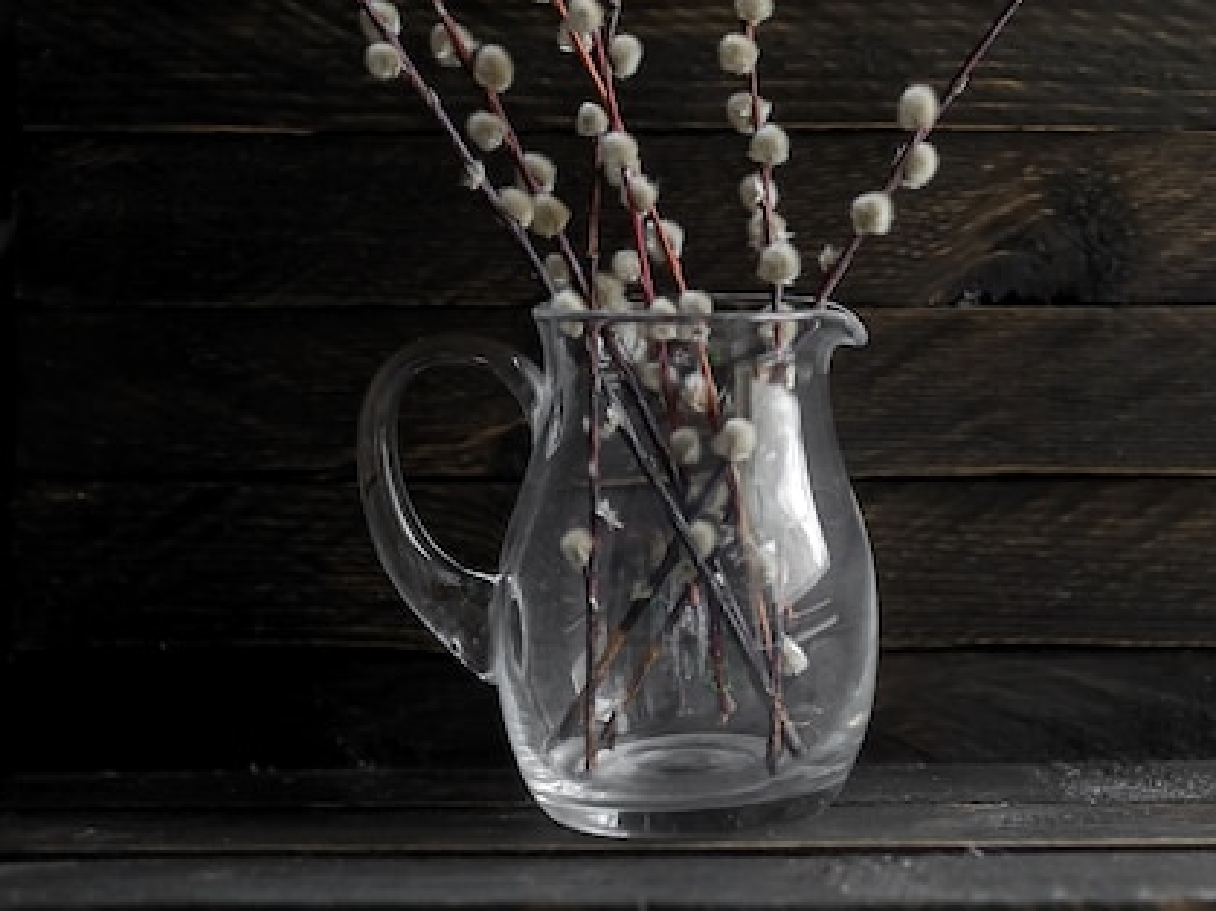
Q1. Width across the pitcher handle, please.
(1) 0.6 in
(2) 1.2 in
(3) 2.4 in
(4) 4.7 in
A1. 3

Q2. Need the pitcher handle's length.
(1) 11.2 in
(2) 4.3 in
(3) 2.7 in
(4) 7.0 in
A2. 2

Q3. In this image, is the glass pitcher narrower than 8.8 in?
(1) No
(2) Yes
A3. 2

